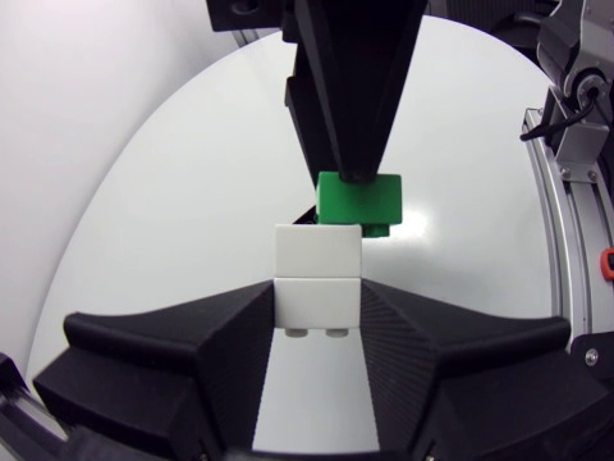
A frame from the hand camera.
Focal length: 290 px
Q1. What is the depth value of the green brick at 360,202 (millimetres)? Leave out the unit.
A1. 108

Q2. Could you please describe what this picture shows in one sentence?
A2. A black gripper in the foreground holds a white toy-brick piece, while another black gripper holds a green piece just behind it, above a pale, smooth surface.

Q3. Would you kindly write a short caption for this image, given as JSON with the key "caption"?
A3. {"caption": "Two black grippers holding a white piece and a green piece close together"}

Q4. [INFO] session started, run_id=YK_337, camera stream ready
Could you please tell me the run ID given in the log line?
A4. The run ID is YK_337.

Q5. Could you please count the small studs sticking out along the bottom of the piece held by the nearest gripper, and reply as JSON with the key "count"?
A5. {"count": 2}

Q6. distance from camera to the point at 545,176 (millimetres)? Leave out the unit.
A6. 221

